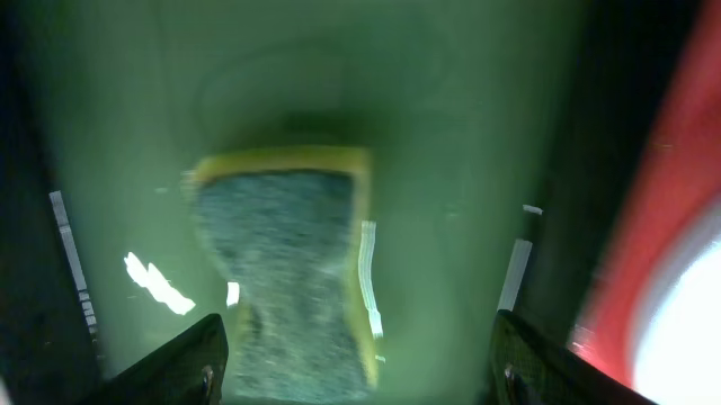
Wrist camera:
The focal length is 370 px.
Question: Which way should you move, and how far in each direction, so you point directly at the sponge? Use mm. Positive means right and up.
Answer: -23, 24

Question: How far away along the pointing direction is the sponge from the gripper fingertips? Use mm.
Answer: 28

